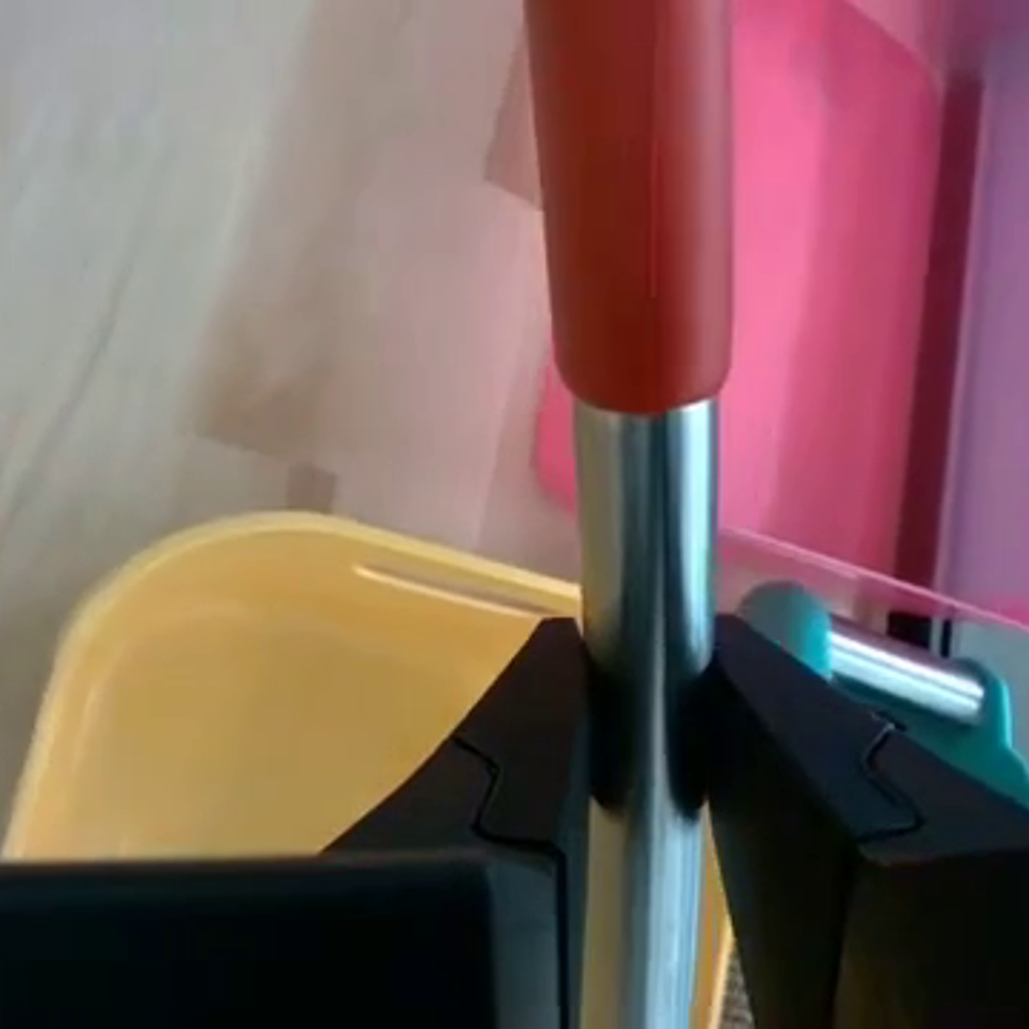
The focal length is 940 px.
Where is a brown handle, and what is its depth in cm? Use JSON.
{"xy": [627, 55], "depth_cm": 6.4}
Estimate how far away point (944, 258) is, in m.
0.382
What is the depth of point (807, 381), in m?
0.344
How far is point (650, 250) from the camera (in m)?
0.070
